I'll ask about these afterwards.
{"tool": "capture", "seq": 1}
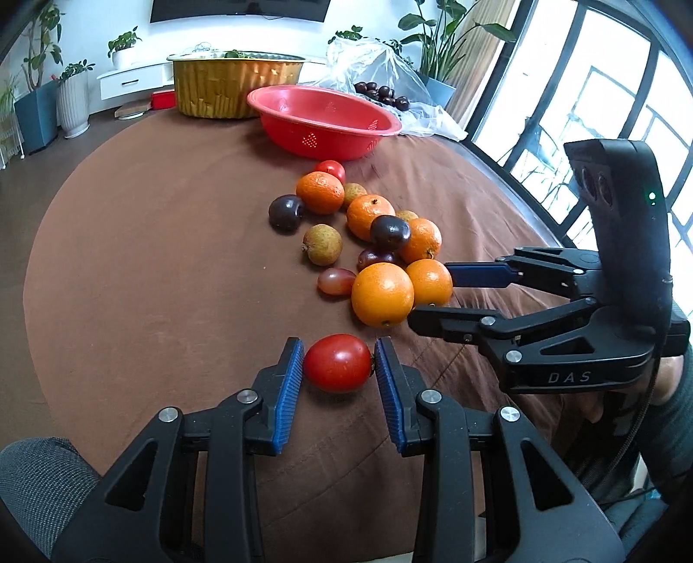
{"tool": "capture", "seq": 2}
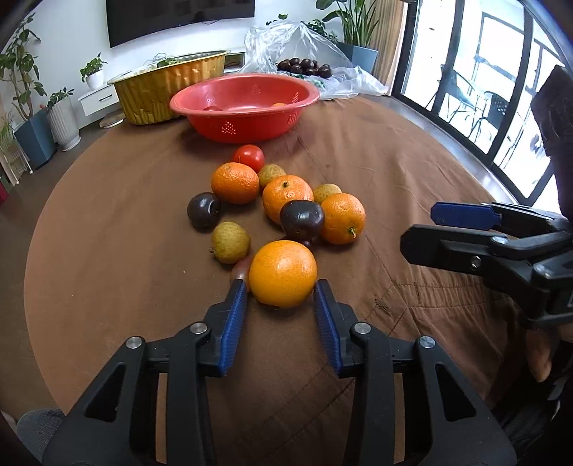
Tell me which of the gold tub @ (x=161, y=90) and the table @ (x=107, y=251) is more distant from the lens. Of the gold tub @ (x=161, y=90) and the table @ (x=107, y=251), the camera is farther from the gold tub.
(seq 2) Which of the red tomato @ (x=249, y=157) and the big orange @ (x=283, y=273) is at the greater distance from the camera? Of the pair the red tomato @ (x=249, y=157) and the big orange @ (x=283, y=273), the one farther out is the red tomato.
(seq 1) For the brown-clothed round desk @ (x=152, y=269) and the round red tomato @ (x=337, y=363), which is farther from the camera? Of the brown-clothed round desk @ (x=152, y=269) and the round red tomato @ (x=337, y=363), the one with the larger depth is the brown-clothed round desk.
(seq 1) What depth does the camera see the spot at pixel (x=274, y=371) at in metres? Relative to the camera, the spot at pixel (x=274, y=371) sits at a depth of 0.093 metres.
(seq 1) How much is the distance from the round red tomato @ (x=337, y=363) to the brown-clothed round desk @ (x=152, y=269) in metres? Between the round red tomato @ (x=337, y=363) and the brown-clothed round desk @ (x=152, y=269), the distance is 0.137 metres.
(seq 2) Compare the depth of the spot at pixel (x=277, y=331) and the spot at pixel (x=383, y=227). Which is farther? Of the pair the spot at pixel (x=277, y=331) and the spot at pixel (x=383, y=227), the one farther out is the spot at pixel (x=383, y=227).
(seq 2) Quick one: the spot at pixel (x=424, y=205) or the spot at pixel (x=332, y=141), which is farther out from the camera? For the spot at pixel (x=332, y=141) versus the spot at pixel (x=424, y=205), the deeper object is the spot at pixel (x=332, y=141).
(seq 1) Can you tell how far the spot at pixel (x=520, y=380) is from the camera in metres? The range from the camera to the spot at pixel (x=520, y=380) is 0.086 metres.
